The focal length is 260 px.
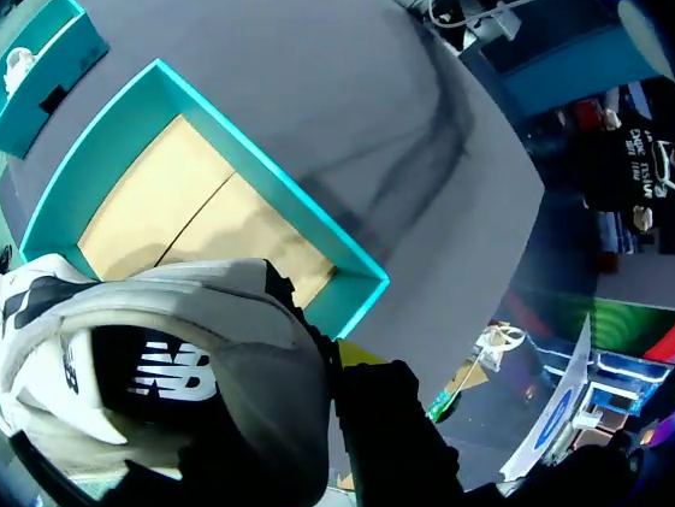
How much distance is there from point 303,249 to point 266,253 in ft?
0.18

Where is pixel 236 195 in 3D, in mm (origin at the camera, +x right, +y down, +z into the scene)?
(-143, -82, 335)

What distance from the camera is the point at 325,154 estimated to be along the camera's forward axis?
381 millimetres

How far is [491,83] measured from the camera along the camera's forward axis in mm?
1544

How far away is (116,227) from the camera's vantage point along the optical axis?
27.4cm

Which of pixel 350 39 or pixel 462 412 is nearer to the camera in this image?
pixel 350 39

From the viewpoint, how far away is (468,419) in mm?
1593

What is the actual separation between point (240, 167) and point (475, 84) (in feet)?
2.07

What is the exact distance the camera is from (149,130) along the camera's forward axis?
0.26m

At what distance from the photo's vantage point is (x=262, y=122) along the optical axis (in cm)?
34.7

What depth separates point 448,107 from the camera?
461 mm

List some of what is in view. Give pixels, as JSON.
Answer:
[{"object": "shoe", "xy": [170, 308]}]

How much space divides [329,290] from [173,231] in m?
0.24

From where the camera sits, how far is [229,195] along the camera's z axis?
1.089 feet

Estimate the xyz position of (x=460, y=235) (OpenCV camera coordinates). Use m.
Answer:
(0.249, -0.035, 0.474)

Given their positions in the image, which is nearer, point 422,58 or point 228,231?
point 228,231

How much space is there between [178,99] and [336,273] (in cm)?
33.4

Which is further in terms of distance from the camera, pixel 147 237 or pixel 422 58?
pixel 422 58
